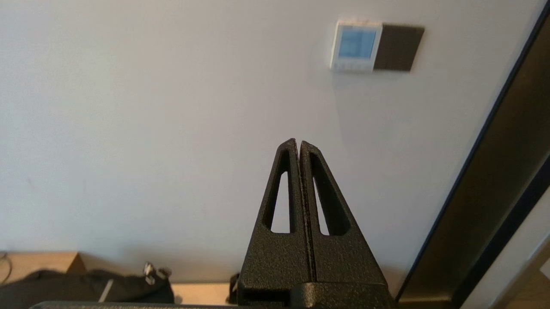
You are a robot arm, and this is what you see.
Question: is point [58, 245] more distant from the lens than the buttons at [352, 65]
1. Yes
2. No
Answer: 1

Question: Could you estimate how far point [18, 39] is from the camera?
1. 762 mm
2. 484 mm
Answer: 2

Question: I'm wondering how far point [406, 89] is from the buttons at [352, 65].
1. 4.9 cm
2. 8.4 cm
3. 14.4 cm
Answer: 3

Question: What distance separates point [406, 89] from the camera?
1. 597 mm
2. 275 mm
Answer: 1

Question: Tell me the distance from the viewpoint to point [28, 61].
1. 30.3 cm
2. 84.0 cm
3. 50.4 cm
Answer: 3

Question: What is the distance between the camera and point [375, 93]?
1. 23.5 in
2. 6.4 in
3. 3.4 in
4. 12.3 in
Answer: 1

